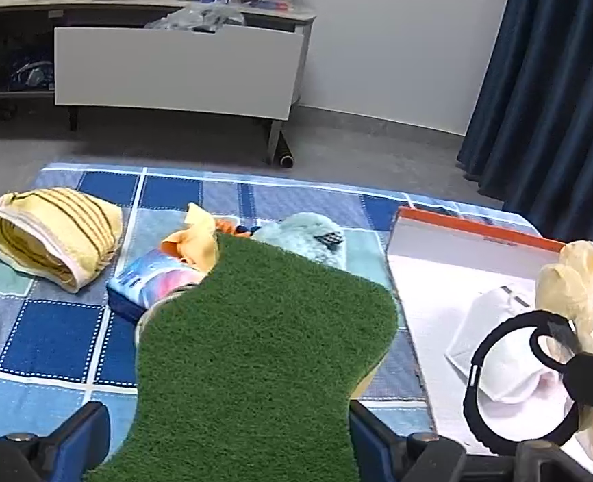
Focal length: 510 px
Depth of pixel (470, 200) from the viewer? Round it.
I'd say 151 centimetres.

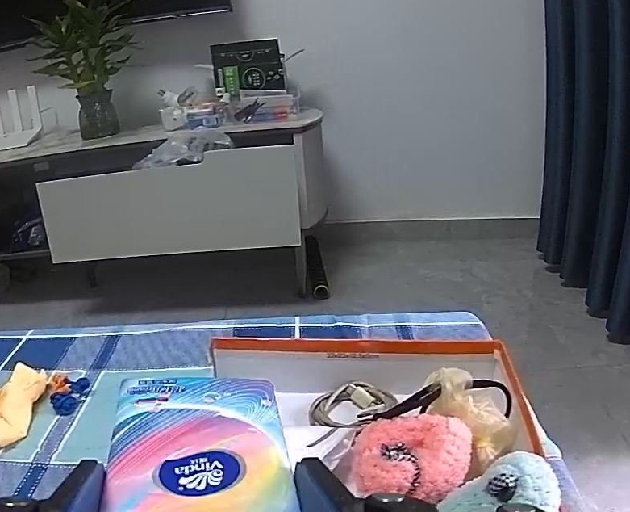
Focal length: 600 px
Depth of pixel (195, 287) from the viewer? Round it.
I'd say 153 centimetres.

